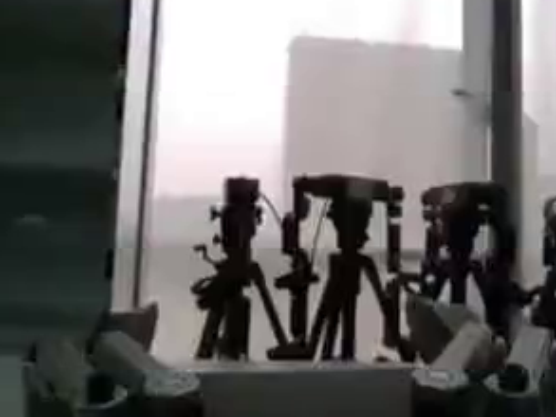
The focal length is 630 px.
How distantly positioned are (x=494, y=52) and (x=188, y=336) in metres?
1.255

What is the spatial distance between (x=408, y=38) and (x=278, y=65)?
42.0 cm

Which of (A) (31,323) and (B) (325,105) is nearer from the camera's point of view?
(A) (31,323)

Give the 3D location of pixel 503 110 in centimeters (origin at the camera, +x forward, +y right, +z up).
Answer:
(192.7, 69.3, 30.1)

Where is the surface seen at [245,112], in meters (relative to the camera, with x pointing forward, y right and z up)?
(1.809, -0.094, 0.277)

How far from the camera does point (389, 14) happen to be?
1.906 m

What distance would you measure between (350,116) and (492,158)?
469mm

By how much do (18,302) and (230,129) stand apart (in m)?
0.725

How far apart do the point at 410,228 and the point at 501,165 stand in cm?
35.8

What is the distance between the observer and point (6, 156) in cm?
117.9

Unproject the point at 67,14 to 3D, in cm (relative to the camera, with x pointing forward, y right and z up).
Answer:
(131.9, -45.0, 41.5)

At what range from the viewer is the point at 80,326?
52.46 inches

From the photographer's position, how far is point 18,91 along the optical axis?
1559mm

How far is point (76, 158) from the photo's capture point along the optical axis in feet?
3.922

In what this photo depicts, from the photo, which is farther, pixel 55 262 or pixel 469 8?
pixel 469 8

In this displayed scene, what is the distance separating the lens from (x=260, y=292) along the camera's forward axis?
1.393 meters

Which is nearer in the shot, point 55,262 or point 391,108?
point 55,262

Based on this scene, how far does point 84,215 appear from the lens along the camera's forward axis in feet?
5.031

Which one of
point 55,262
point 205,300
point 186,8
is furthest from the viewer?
point 186,8

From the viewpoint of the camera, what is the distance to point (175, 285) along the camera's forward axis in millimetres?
1642

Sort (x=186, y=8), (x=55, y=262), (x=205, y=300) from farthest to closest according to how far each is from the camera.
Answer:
(x=186, y=8) > (x=55, y=262) > (x=205, y=300)

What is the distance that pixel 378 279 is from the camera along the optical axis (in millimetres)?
1451

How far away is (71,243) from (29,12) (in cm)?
54.6
